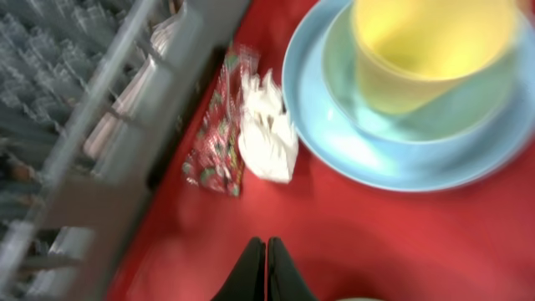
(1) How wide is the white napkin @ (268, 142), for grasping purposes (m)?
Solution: 0.041 meters.
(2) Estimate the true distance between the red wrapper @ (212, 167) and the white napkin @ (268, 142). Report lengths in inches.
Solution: 2.5 inches.
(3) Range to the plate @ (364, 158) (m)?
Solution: 0.214 meters.
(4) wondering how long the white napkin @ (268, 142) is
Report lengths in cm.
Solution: 8.8 centimeters.
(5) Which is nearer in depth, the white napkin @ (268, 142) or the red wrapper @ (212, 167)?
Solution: The white napkin.
